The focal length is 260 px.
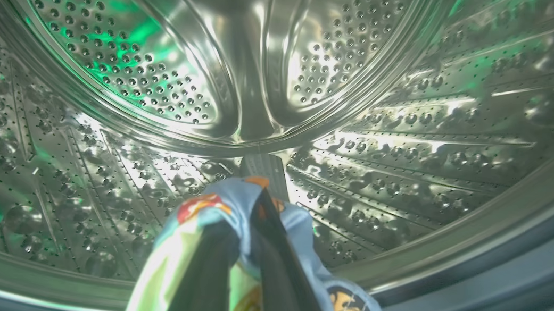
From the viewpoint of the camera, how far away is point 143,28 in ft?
0.869

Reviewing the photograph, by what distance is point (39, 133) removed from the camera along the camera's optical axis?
24.9cm

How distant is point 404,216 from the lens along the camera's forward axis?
263mm

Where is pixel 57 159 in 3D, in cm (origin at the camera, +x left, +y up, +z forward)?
(23.3, -0.4, 25.4)

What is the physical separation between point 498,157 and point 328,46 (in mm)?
227

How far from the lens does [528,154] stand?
0.215m

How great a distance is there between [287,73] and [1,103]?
31.3 centimetres

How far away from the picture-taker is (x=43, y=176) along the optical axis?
23.4cm

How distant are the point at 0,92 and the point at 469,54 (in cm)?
46.9

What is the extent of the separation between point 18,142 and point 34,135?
0.062 ft

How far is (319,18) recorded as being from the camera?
0.338m

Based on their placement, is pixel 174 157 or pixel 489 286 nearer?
pixel 489 286

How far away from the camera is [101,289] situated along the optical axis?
136 mm

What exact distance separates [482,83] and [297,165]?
0.709 ft

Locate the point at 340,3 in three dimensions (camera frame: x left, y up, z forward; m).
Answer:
(-0.078, 0.190, 0.337)

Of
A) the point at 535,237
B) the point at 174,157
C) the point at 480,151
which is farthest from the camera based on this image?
the point at 174,157

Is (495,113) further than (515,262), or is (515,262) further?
(495,113)

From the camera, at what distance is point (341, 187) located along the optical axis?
322mm

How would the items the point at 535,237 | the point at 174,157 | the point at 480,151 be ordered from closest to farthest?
the point at 535,237, the point at 480,151, the point at 174,157

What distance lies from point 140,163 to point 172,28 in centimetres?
16.7

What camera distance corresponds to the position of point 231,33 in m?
0.304

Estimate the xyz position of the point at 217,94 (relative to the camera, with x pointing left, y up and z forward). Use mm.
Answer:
(72, 73, 309)

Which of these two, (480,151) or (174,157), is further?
(174,157)
